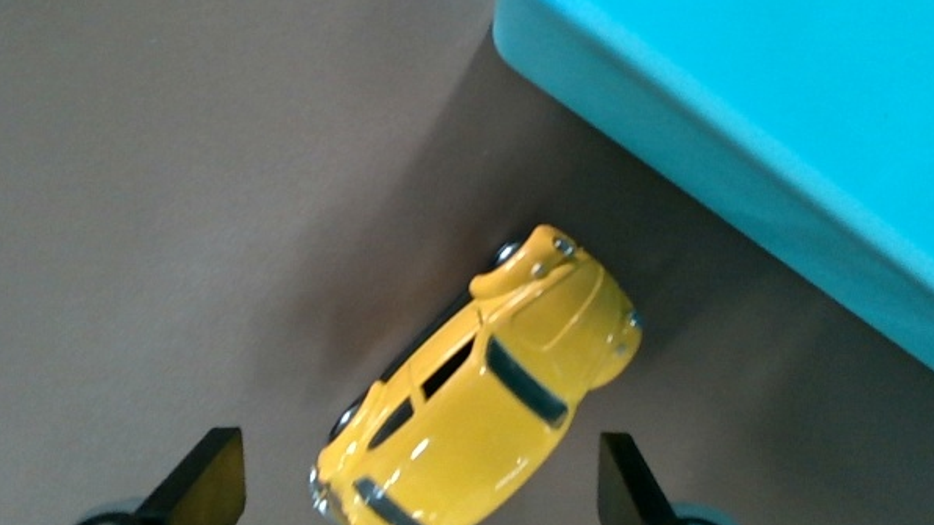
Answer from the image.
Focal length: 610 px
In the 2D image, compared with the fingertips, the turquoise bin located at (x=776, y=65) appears higher.
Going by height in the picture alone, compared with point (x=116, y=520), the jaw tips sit higher.
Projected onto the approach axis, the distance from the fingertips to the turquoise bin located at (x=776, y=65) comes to 0.032 m.
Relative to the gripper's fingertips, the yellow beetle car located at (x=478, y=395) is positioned 0.014 m right, 0.016 m up and 0.004 m back.
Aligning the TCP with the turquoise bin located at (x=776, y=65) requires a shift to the right.
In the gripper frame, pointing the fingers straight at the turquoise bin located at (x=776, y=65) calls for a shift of 0.106 m right and 0.106 m up.
